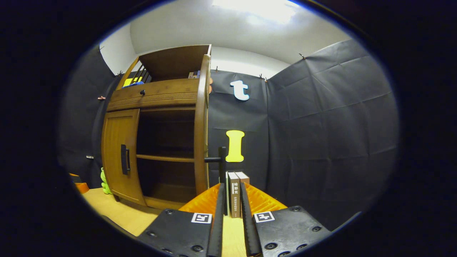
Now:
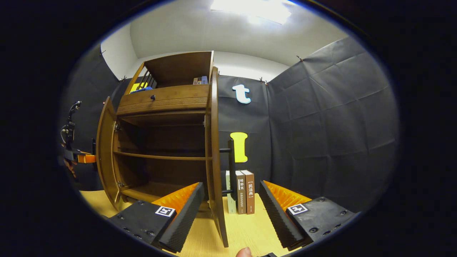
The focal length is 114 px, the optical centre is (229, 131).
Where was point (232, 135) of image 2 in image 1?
[228, 133]
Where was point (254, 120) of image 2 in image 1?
[251, 118]
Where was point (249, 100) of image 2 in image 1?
[247, 96]
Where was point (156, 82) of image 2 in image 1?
[150, 77]
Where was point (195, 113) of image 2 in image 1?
[186, 109]
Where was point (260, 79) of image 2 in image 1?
[260, 76]
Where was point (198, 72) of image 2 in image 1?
[193, 67]
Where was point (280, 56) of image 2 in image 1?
[281, 53]
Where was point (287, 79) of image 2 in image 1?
[288, 76]
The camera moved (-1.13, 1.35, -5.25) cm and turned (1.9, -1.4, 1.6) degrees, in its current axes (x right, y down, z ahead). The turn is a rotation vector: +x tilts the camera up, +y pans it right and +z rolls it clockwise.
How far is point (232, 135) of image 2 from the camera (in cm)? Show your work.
Same point in image 1: (228, 133)
Lens distortion: small
With the camera's turn undone = (228, 133) rotated by (-1.9, 1.4, -1.6) degrees = (231, 137)
Parallax in y = 137 - 135 = 2 px, too small to triangulate
Depth by eye ≈ 111.3 cm
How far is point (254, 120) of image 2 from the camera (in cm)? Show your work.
Same point in image 1: (251, 118)
Lens distortion: small
With the camera's turn undone = (251, 118) rotated by (-1.9, 1.4, -1.6) degrees = (254, 121)
Parallax in y = 121 - 120 = 1 px, too small to triangulate
Depth by eye ≈ 119.2 cm
